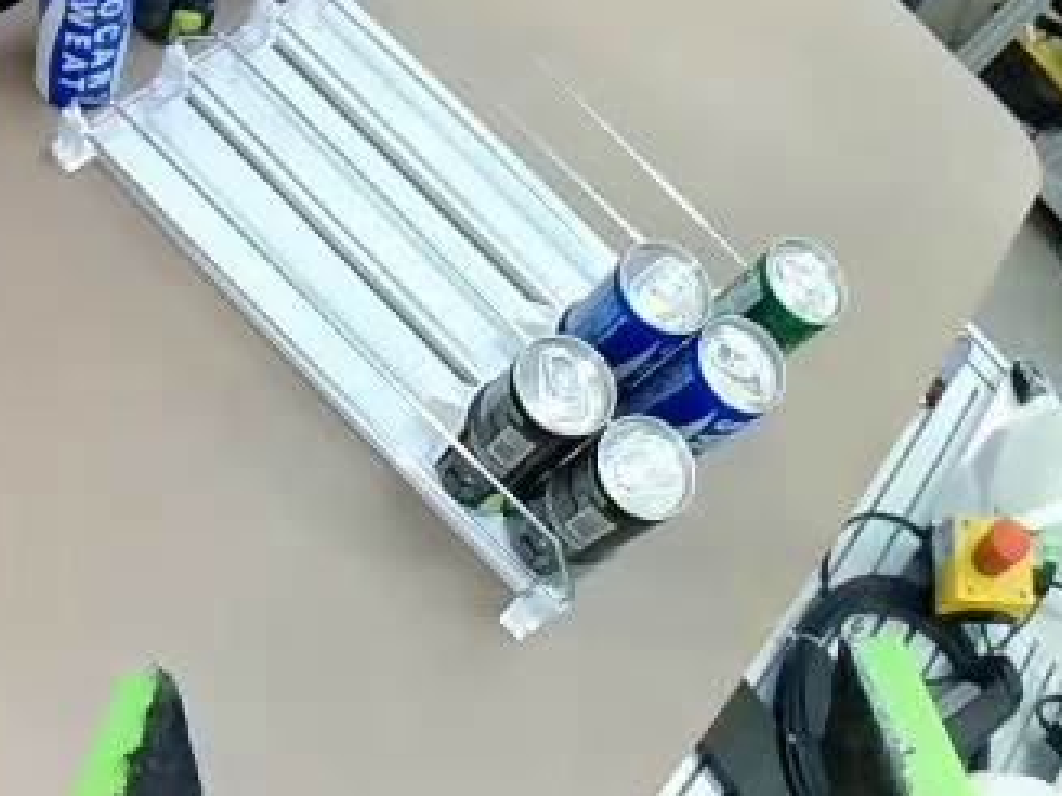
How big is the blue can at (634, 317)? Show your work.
Actual size ≈ 6.6 cm
Endpoints: (601, 349), (695, 260)
Size in the image = √((695 − 601)² + (349 − 260)²) = 129 px
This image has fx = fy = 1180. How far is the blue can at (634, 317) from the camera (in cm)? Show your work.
Distance from the camera = focal length × actual size / size in the image = 1180 × 6.6 / 129 = 60.4 cm
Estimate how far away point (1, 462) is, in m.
0.57
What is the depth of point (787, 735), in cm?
79.7
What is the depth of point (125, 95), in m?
0.68
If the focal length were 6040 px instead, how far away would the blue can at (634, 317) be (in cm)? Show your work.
Distance from the camera = focal length × actual size / size in the image = 6040 × 6.6 / 129 = 309.0 cm
